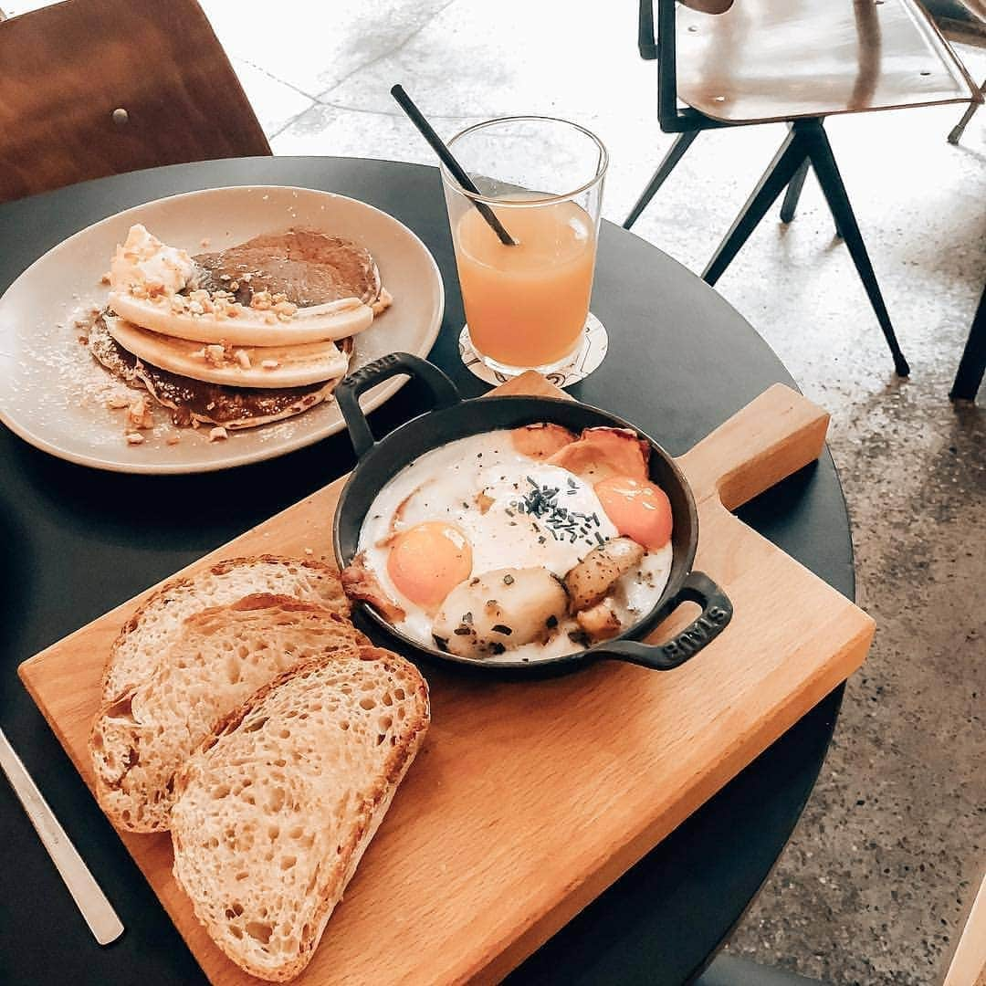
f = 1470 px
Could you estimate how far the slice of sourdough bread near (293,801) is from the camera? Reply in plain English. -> 57 cm.
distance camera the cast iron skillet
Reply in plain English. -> Maybe 69 cm.
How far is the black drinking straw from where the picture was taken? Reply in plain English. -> 74 cm or so.
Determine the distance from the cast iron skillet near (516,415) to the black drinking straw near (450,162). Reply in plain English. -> About 14 cm, straight-line.
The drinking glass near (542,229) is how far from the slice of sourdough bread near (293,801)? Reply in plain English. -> Roughly 34 cm in a straight line.
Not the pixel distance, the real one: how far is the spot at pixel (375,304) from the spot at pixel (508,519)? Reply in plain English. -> 22 cm or so.
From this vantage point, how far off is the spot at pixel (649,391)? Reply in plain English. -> Estimated at 77 cm.
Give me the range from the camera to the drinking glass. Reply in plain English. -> 76 cm from the camera.
